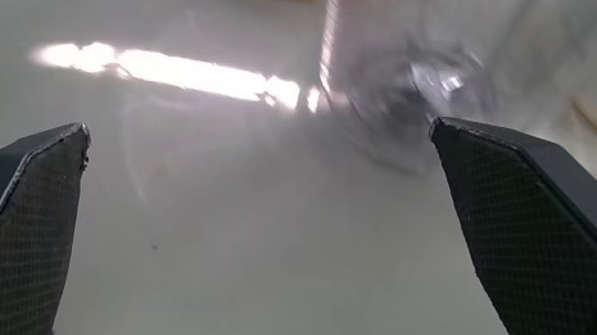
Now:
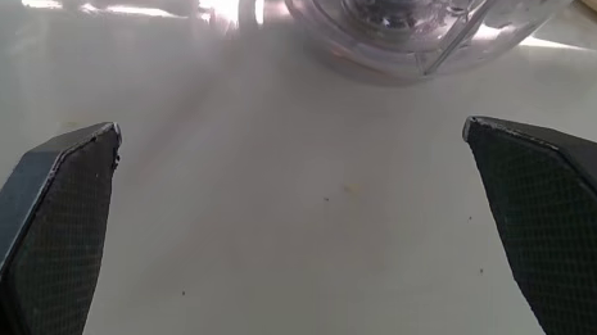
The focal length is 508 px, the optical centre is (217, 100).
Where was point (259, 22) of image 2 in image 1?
[313, 112]
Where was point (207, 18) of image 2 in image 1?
[272, 104]
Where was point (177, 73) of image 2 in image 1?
[240, 144]
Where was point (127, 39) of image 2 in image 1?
[207, 112]
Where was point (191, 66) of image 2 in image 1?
[252, 139]
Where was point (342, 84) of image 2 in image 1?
[368, 169]
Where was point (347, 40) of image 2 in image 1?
[376, 135]
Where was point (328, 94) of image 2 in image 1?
[355, 176]
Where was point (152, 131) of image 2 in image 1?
[214, 186]
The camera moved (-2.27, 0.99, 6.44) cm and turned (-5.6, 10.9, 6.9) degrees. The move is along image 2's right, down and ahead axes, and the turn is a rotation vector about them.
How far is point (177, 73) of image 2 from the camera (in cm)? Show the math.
Match in image 1: (240, 144)
Lens distortion: small
Without the rotation = (240, 144) rotated by (5.6, -10.9, -6.9) degrees = (145, 97)
Disparity in x = 145 - 177 = -32 px
Pixels from centre = 145 - 217 = -72 px
Depth = (focal length * move right - pixels from centre * move ahead) / disparity = (508 * (-2.27) - (-72) * 6.44) / (-32) = (-1153.16 - (-463.68)) / (-32) = -689.48 / (-32) = 21.5 cm
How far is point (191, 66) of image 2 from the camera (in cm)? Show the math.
Match in image 1: (252, 139)
Lens distortion: small
Without the rotation = (252, 139) rotated by (5.6, -10.9, -6.9) degrees = (157, 91)
Disparity in x = 157 - 191 = -34 px
Pixels from centre = 157 - 217 = -60 px
Depth = (focal length * move right - pixels from centre * move ahead) / disparity = (508 * (-2.27) - (-60) * 6.44) / (-34) = (-1153.16 - (-386.4)) / (-34) = -766.76 / (-34) = 22.6 cm
